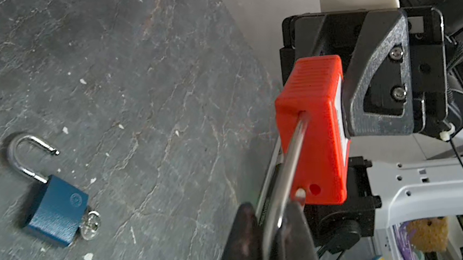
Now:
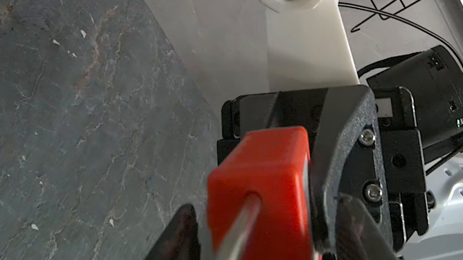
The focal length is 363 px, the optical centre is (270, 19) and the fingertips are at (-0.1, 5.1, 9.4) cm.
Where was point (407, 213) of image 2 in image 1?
[427, 106]
